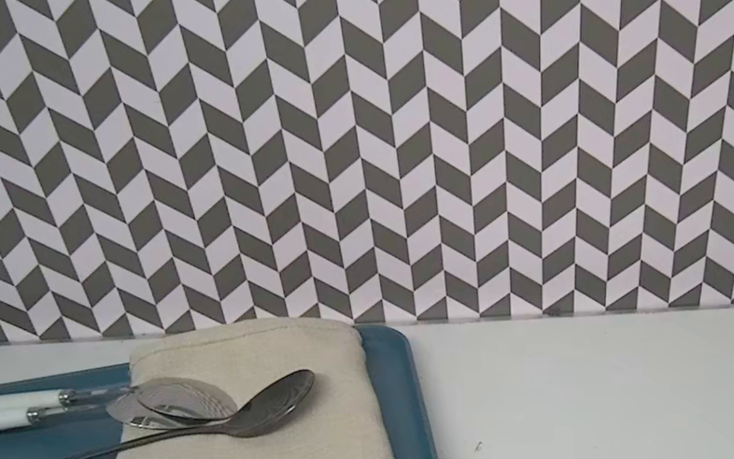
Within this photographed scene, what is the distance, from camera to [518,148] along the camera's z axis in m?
0.435

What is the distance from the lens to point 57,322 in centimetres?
51.5

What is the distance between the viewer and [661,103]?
412mm

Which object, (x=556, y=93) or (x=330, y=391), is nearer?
(x=330, y=391)

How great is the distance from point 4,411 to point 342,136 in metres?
0.251

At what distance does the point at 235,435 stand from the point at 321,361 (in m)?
0.069

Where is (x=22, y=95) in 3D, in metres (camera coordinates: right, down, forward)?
(-0.218, -0.074, 0.471)

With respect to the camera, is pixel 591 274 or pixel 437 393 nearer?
pixel 437 393

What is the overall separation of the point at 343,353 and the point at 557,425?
0.132 metres

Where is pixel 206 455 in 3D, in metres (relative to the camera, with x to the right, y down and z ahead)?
(-0.078, 0.105, 0.309)

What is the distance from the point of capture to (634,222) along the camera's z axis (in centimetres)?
43.7

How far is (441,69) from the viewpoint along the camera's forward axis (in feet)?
1.398

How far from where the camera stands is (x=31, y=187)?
0.491 m

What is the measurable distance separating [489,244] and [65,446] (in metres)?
0.291

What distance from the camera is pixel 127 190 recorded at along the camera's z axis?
0.481m

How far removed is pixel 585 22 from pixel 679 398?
0.733 feet

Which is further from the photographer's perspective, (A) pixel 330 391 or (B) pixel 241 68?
(B) pixel 241 68

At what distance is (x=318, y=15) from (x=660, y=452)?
31.5 centimetres

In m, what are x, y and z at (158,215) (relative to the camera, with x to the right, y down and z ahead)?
(-0.144, -0.004, 0.483)

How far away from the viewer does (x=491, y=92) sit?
42.6 centimetres

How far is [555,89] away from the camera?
1.377 feet
